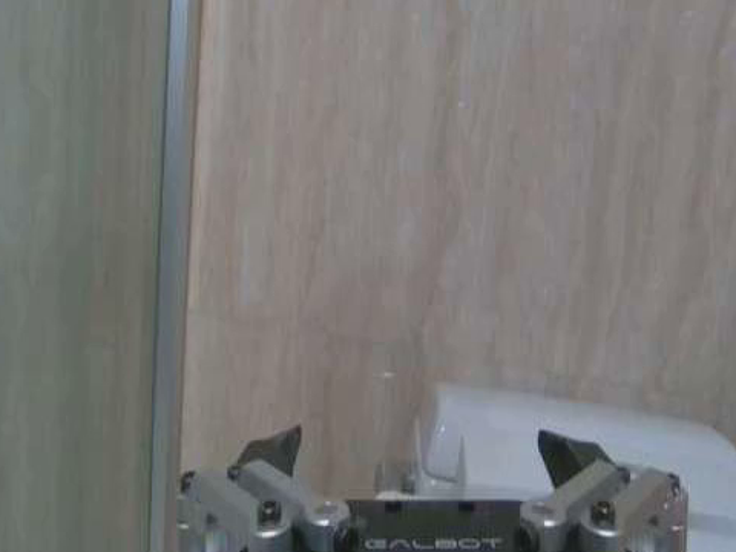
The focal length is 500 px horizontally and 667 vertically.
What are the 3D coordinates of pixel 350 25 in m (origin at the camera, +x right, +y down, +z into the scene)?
(-0.024, -0.268, 0.712)

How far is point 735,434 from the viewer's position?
758 mm

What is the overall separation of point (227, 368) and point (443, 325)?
0.332 meters

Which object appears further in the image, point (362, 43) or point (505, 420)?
point (362, 43)

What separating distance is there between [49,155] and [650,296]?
87.4 cm

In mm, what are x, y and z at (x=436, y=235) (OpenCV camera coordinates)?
(102, -44, 732)

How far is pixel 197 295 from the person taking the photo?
755 mm

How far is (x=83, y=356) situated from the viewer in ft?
2.302

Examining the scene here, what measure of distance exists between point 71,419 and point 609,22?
0.878 metres

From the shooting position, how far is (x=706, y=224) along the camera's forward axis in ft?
2.367

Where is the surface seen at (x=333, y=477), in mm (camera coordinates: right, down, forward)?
(-53, 238, 772)

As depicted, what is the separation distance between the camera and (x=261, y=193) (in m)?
0.737

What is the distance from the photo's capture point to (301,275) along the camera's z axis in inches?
29.32

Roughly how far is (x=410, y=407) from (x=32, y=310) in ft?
1.768

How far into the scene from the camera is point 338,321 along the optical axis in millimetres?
749

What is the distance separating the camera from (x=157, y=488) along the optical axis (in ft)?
2.423

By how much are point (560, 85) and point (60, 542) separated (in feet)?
2.848

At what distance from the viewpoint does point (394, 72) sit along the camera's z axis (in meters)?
0.714

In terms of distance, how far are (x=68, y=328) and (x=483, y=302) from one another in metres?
0.589
